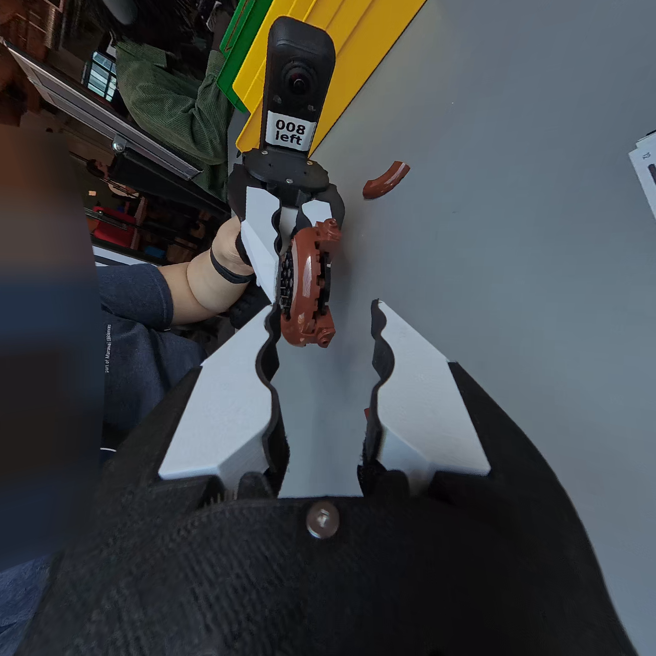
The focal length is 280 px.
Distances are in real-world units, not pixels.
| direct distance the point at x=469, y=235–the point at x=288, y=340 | 16.2 centimeters |
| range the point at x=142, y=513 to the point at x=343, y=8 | 46.3 centimeters |
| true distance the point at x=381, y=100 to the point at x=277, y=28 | 20.9 centimeters |
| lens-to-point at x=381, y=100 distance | 33.6 centimeters |
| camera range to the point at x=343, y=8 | 30.2 centimeters |
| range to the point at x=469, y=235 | 21.3 centimeters |
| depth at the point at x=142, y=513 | 5.5 centimeters |
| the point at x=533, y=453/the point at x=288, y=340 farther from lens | the point at x=288, y=340 |
